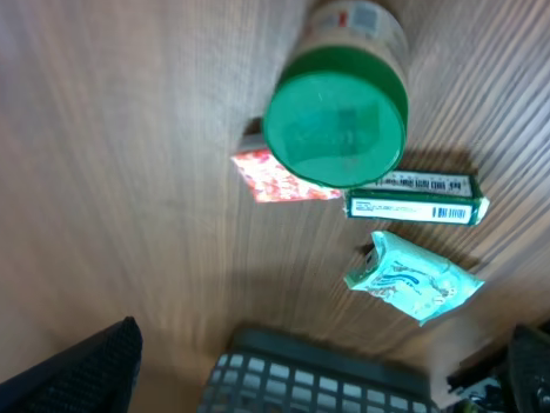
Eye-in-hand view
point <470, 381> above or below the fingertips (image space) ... below
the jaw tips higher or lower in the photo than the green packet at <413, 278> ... lower
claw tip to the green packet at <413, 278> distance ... 27.4 centimetres
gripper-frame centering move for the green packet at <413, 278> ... right 8.1 centimetres, then down 14.1 centimetres
